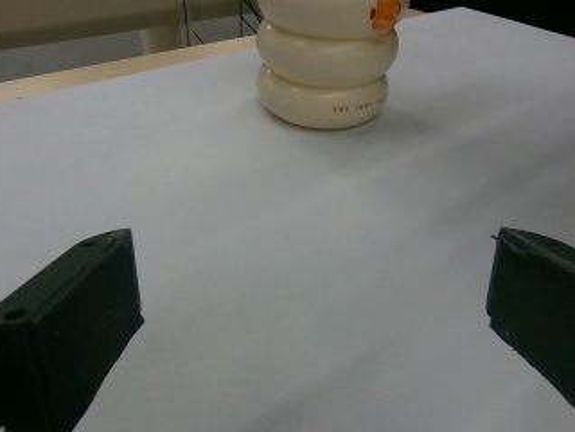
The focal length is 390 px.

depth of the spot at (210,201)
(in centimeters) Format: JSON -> {"value_cm": 23.0}
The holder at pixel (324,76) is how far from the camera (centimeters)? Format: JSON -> {"value_cm": 26.0}
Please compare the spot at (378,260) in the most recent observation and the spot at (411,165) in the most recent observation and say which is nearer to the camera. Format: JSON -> {"value": "spot at (378,260) in the most recent observation"}
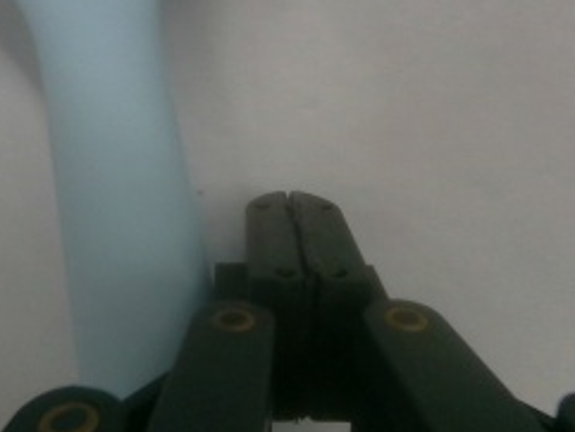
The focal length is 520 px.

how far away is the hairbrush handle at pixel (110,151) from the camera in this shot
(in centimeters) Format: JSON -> {"value_cm": 7.5}
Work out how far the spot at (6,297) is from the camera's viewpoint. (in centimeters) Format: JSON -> {"value_cm": 10.9}
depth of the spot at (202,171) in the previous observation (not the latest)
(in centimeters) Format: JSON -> {"value_cm": 25.0}
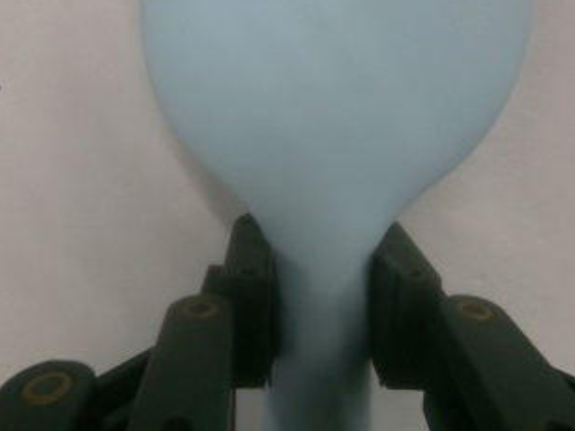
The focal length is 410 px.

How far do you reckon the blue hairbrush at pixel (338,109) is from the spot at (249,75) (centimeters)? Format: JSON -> {"value_cm": 1.7}
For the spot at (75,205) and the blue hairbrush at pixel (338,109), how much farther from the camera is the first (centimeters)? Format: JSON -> {"value_cm": 3.9}
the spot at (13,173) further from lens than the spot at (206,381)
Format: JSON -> {"value": true}
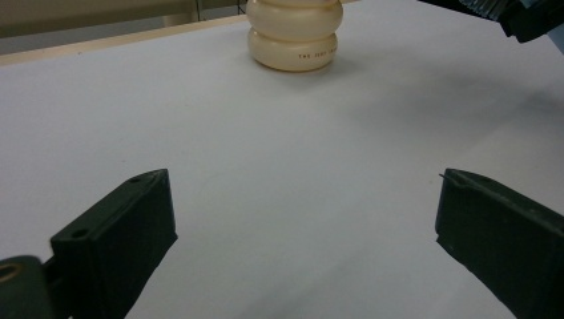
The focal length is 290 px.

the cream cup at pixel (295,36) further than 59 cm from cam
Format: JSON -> {"value": false}
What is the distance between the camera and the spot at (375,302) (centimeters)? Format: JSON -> {"value_cm": 14.0}
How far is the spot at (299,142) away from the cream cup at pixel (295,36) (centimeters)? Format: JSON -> {"value_cm": 12.2}
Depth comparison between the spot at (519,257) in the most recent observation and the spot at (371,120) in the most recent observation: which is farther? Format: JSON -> {"value": "spot at (371,120) in the most recent observation"}
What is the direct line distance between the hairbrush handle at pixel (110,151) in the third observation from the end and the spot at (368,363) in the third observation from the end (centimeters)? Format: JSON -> {"value_cm": 4.7}
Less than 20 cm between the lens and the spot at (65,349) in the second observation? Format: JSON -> {"value": true}
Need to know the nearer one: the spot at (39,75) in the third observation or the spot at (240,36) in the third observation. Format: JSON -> {"value": "spot at (240,36) in the third observation"}
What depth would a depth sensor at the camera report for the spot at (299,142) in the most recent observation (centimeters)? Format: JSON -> {"value_cm": 22.9}
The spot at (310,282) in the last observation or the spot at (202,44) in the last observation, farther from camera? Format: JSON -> {"value": "spot at (202,44) in the last observation"}
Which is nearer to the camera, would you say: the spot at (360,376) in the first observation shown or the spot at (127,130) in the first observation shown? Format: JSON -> {"value": "spot at (360,376) in the first observation shown"}
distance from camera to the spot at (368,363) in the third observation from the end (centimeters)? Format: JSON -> {"value_cm": 6.7}
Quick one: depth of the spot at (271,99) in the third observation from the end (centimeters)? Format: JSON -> {"value_cm": 11.7}
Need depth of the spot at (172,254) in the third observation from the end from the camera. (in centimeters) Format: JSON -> {"value_cm": 8.2}
